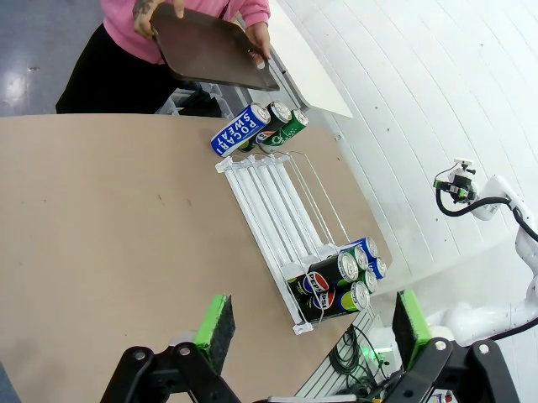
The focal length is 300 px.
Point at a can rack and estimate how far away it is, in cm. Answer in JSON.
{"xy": [290, 243], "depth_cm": 66.1}
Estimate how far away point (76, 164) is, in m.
0.383
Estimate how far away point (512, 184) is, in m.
1.451
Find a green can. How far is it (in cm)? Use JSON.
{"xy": [298, 123], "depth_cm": 68.0}
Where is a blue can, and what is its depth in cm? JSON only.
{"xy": [255, 117], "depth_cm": 55.1}
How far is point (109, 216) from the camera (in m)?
0.397
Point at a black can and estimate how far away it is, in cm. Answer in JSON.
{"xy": [281, 113], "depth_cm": 61.9}
